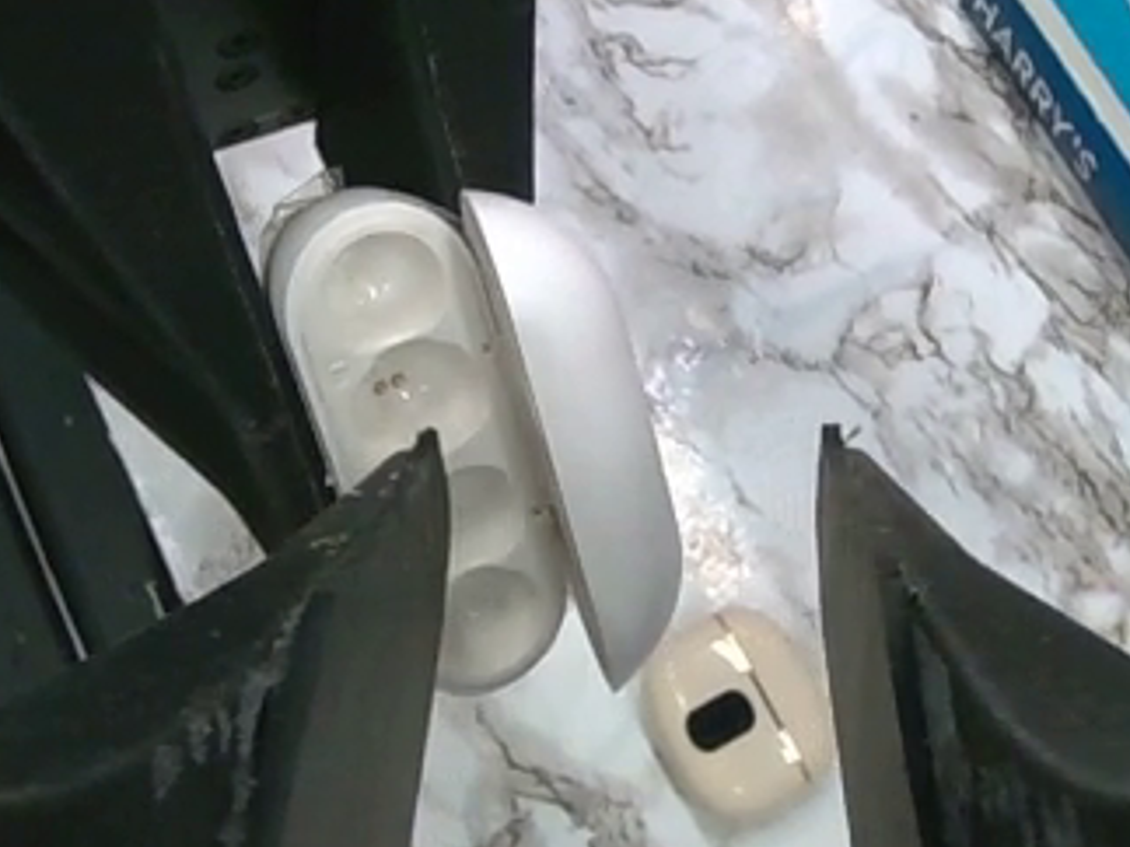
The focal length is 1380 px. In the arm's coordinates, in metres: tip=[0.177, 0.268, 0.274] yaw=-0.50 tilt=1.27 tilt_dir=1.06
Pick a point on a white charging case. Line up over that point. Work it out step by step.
White charging case: pixel (484, 334)
Spot straight below the gripper: (628, 505)
Error right in the picture ≈ -0.017 m
Error up in the picture ≈ 0.021 m
Picture right, in the arm's axes = (cos(yaw), sin(yaw)) = (cos(-0.50), sin(-0.50)) = (0.878, -0.479)
Picture up, in the arm's axes = (-sin(yaw), cos(yaw)) = (0.479, 0.878)
Move = error right × picture right + error up × picture up = -0.017 × (0.878, -0.479) + 0.021 × (0.479, 0.878) = (-0.005, 0.027) m
New position = tip + move = (0.177, 0.268) + (-0.005, 0.027) = (0.172, 0.295) m
Length of the move = √((-0.005)² + 0.027²) = 0.027 m
Already lined up (within 0.02 m)? 0.027 ≥ 0.02, so no
